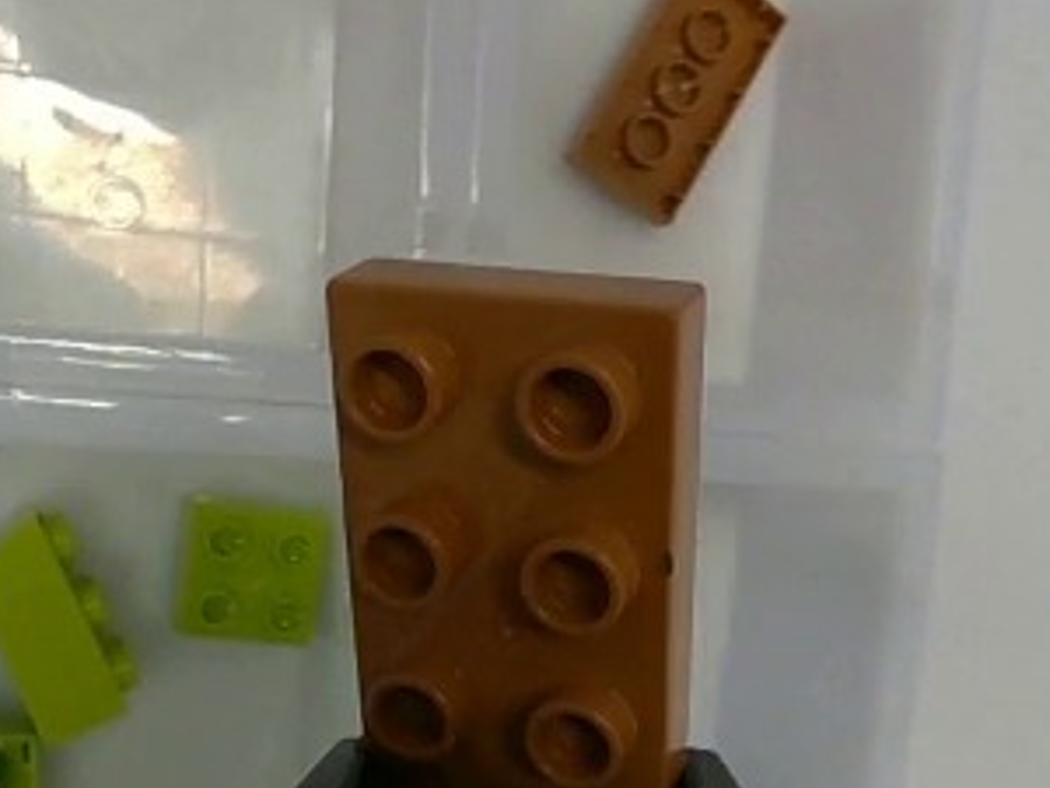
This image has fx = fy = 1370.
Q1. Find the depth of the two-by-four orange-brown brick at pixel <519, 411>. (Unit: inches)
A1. 4.5 inches

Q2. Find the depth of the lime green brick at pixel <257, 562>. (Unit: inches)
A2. 12.8 inches

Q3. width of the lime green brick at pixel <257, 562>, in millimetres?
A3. 33 millimetres

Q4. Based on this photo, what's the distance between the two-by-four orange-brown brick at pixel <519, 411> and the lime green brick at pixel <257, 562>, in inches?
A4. 8.9 inches

